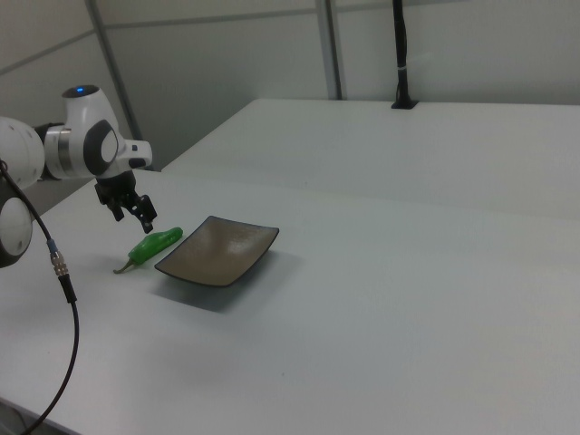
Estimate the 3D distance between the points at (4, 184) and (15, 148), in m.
0.106
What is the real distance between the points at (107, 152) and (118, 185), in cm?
14.2
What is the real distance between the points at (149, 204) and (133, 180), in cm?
6.0
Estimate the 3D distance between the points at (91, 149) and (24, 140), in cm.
22.3
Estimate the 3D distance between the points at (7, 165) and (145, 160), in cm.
41.9
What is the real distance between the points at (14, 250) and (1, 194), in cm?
6.6
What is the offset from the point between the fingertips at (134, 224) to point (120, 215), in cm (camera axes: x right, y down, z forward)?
-3.7, -2.1, 1.3
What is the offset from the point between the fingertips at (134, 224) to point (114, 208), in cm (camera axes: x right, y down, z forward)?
-4.4, -3.5, -0.7
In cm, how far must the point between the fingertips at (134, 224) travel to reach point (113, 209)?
5.7
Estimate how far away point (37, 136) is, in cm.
79.3
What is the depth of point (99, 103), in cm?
103.0
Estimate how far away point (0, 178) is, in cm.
66.3
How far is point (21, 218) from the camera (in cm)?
64.1
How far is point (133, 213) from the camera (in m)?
1.197
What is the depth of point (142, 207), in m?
1.174
